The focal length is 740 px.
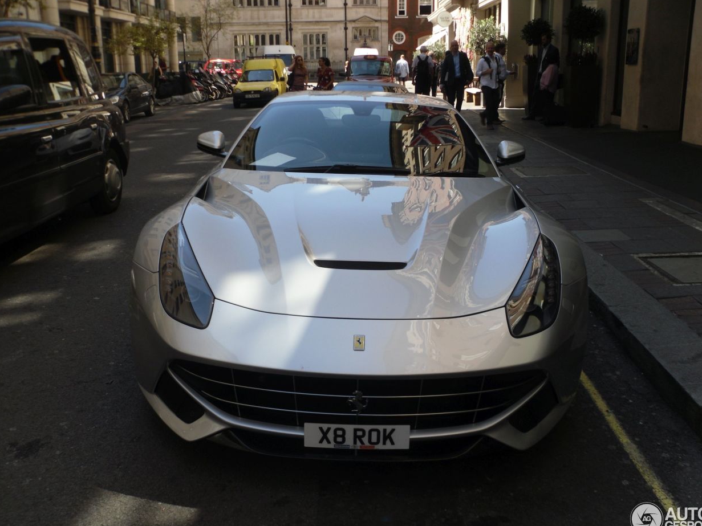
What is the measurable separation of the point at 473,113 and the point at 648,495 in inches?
705

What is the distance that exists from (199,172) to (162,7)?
52.0m

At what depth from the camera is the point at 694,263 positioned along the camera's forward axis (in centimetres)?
545

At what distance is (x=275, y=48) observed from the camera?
53.5 meters

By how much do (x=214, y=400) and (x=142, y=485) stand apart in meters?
0.45

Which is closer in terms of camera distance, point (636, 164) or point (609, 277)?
point (609, 277)

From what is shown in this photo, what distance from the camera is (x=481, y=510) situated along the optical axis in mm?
2638

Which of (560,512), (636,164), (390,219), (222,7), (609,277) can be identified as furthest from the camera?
(222,7)

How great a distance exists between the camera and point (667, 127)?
14.0m

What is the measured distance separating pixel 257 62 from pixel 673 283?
27220 mm

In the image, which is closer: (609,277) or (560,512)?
(560,512)

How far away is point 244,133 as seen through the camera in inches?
182

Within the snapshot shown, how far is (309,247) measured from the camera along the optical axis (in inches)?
121

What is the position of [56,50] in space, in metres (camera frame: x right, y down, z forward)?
(-2.65, -1.91, 6.66)

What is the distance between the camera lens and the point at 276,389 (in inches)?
101

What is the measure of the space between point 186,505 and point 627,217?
5.56 meters

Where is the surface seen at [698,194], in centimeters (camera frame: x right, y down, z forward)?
(372, -74, 796)

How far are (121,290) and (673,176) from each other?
6919 millimetres

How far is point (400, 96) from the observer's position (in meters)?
5.10

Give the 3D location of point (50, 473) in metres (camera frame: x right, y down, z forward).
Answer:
(-1.17, 0.82, 2.87)

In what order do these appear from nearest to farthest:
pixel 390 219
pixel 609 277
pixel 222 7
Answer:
1. pixel 390 219
2. pixel 609 277
3. pixel 222 7

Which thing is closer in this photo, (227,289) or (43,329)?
(227,289)

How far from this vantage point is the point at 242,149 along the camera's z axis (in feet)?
14.6
